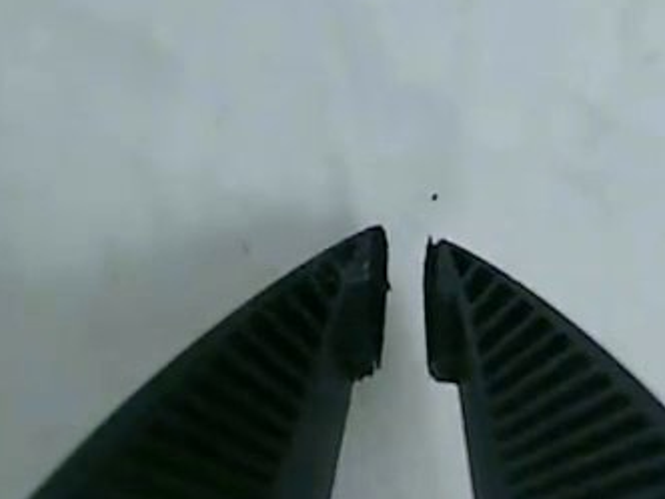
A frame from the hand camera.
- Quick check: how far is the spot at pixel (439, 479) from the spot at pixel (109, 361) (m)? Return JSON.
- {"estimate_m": 0.065}
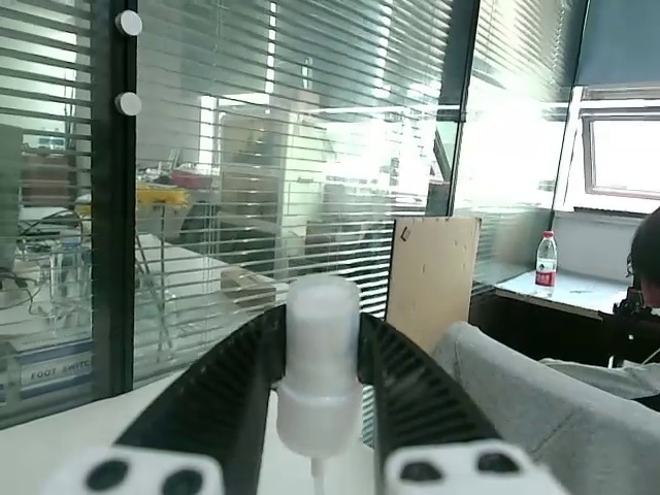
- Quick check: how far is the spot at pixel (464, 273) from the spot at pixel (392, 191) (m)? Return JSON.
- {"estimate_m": 0.357}
